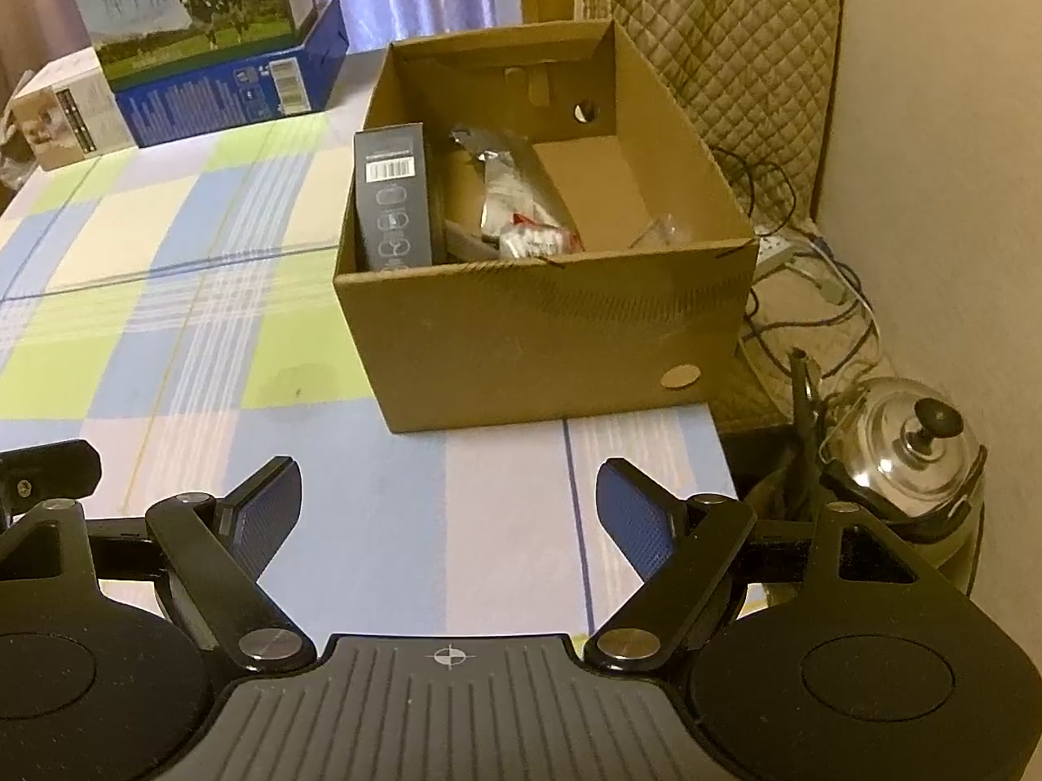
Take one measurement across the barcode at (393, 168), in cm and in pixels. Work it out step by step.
Physical size ≈ 2.9 cm
Edge pixels: (365, 173), (414, 165)
Size in pixels = sqrt((414 - 365)^2 + (173 - 165)^2) = 50 px
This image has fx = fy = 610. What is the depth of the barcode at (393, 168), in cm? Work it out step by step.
Distance = focal length * physical size / size in pixels = 610 * 2.9 / 50 = 35.4 cm
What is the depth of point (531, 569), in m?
0.31
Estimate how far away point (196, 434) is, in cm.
40.8
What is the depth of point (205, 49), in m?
0.66
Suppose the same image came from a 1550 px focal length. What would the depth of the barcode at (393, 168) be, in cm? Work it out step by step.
Distance = focal length * physical size / size in pixels = 1550 * 2.9 / 50 = 89.9 cm
